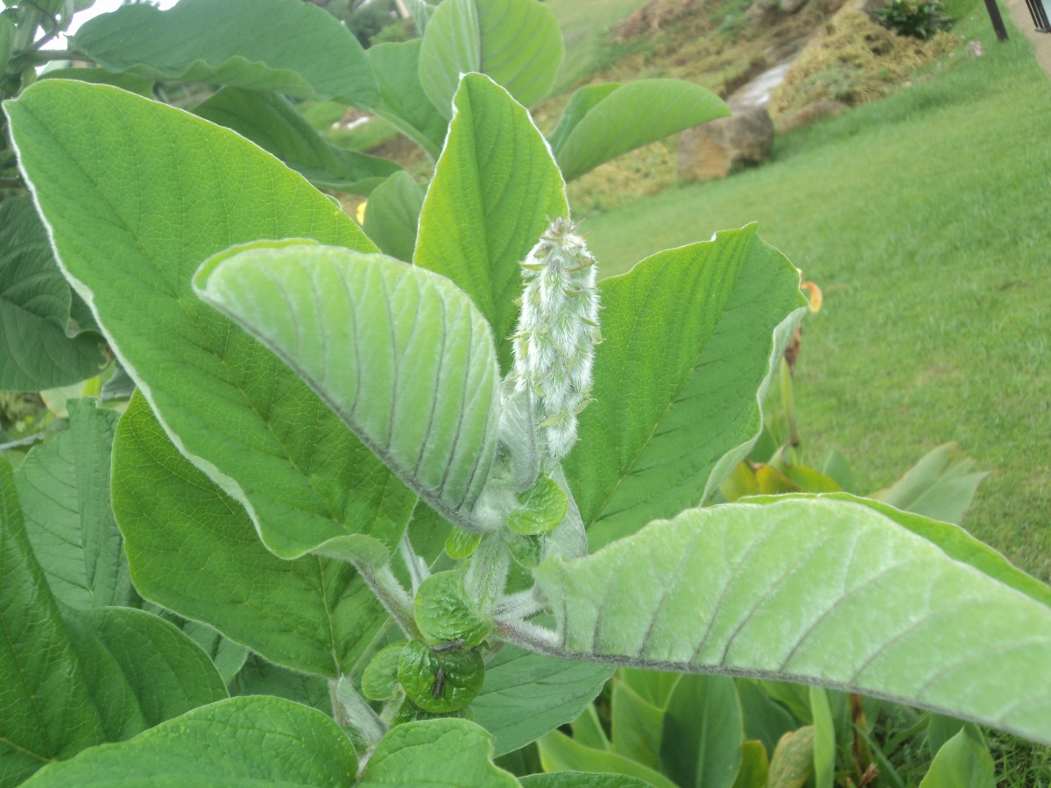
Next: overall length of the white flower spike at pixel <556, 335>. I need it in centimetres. 8.9
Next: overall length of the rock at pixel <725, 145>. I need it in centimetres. 38.0
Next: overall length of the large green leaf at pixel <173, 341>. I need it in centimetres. 22.6
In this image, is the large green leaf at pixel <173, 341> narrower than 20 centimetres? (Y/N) Y
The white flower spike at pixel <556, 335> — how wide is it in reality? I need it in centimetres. 3.0
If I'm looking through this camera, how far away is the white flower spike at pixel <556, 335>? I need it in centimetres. 46.0
